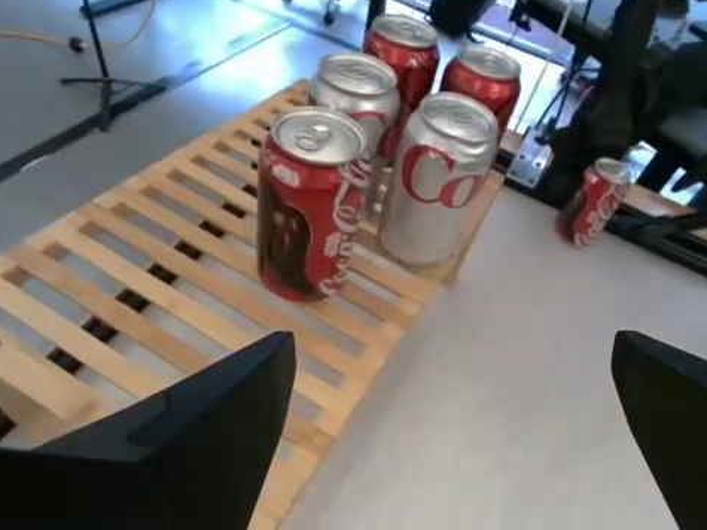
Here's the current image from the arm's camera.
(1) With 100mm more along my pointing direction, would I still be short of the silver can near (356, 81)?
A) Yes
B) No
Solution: A
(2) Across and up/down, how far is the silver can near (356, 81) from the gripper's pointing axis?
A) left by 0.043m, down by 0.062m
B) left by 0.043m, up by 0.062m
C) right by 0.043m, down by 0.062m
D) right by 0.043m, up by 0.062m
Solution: B
